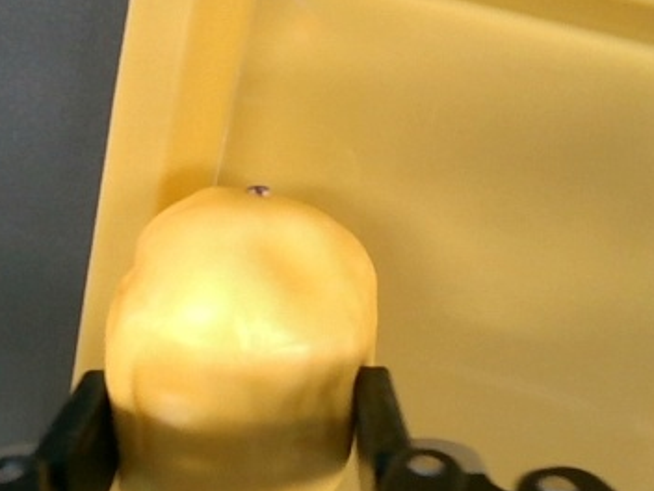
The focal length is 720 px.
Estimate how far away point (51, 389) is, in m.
0.222
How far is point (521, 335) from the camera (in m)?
0.202
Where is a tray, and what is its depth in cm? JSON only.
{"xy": [588, 129], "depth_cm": 18.4}
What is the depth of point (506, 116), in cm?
18.5
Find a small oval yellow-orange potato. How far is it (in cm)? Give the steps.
Pixel: (242, 322)
Endpoints: (110, 389), (352, 389)
Apparent size = 352 - 110 = 242 px
True size ~ 4.8 cm
Distance = focal length * true size / apparent size = 720 * 4.8 / 242 = 14.3 cm
